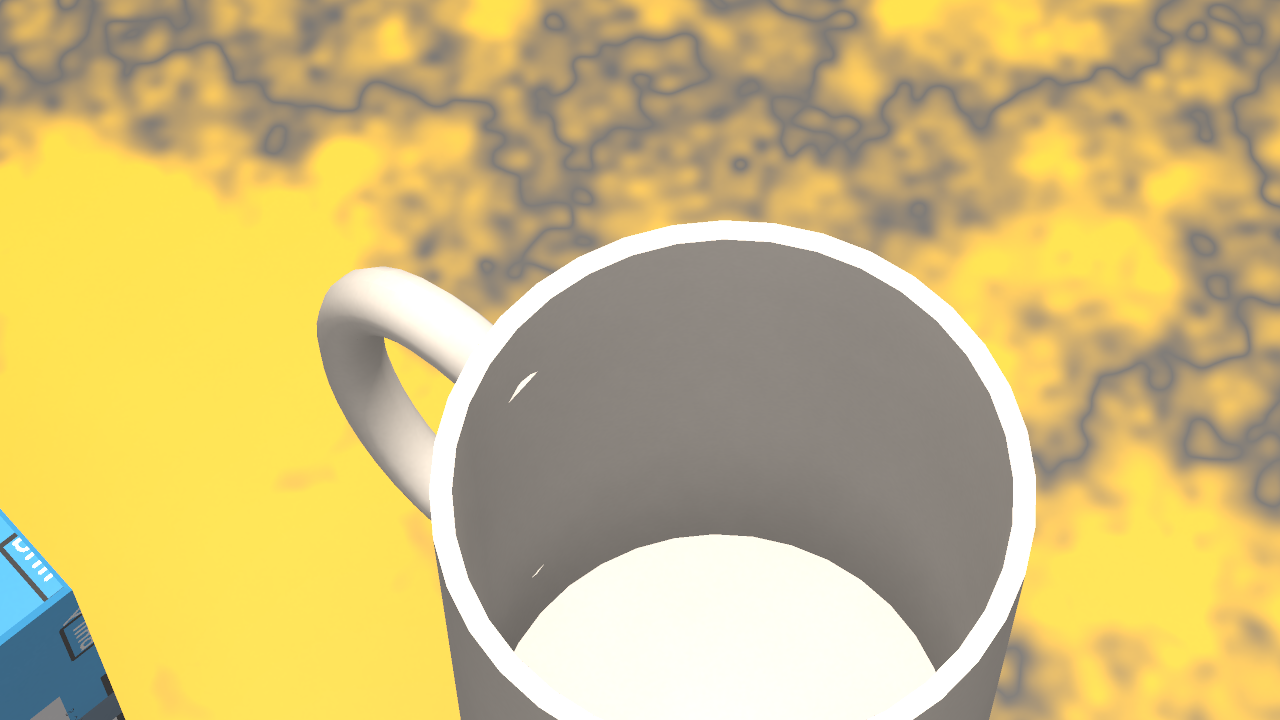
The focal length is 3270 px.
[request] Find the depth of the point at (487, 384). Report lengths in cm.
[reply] 44.0
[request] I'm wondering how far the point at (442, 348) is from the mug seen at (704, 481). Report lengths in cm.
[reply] 7.4
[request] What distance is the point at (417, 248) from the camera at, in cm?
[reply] 56.2
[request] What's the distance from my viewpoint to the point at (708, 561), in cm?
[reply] 53.1
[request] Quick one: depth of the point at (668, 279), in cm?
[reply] 45.3
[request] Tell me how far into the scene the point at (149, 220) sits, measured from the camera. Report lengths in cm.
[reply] 56.5
